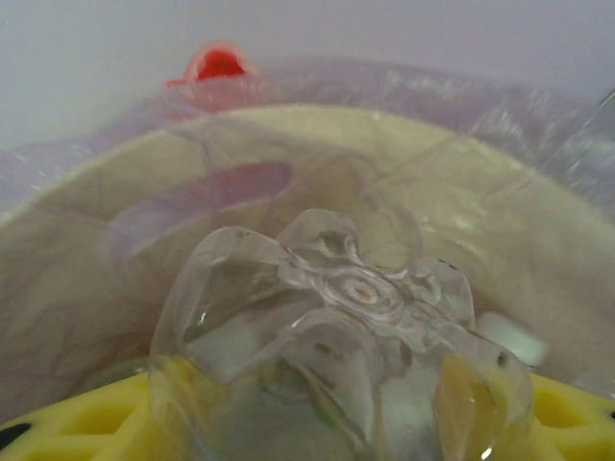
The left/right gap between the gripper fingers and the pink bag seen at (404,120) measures 1.5 inches right.
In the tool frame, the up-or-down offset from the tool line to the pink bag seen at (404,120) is 1.9 inches up.
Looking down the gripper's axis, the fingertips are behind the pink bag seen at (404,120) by 3.7 inches.
